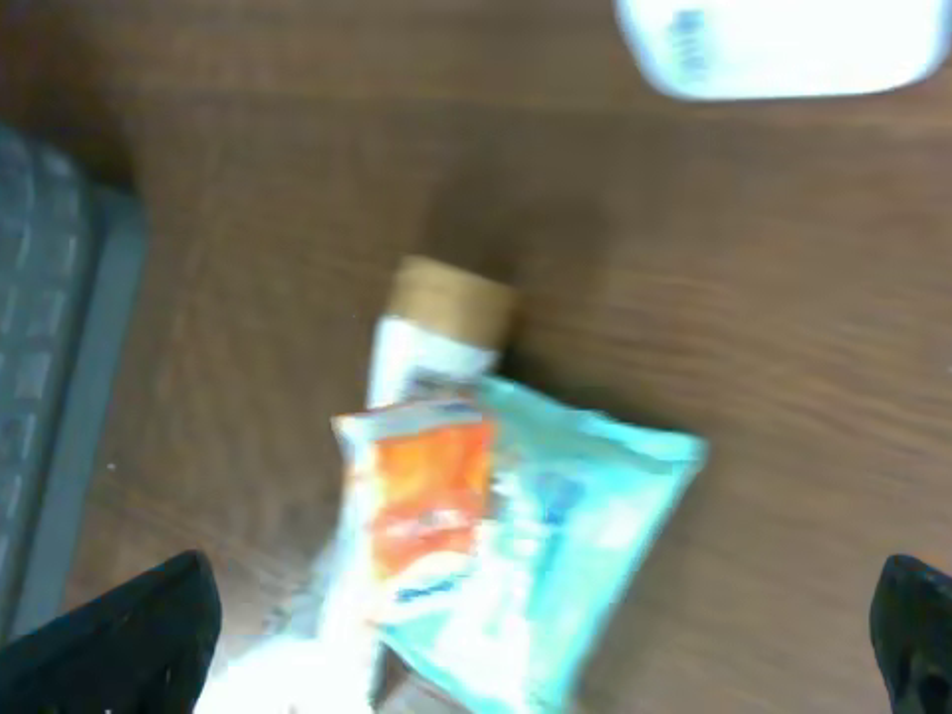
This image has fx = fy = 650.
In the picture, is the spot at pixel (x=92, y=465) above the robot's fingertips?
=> Yes
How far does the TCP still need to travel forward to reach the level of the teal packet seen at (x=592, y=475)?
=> 11.5 cm
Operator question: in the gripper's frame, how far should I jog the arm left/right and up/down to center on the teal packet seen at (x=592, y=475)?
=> Right 1.7 cm / down 6.0 cm
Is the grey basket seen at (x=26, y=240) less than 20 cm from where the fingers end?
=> No
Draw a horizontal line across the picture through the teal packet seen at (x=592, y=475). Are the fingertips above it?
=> No
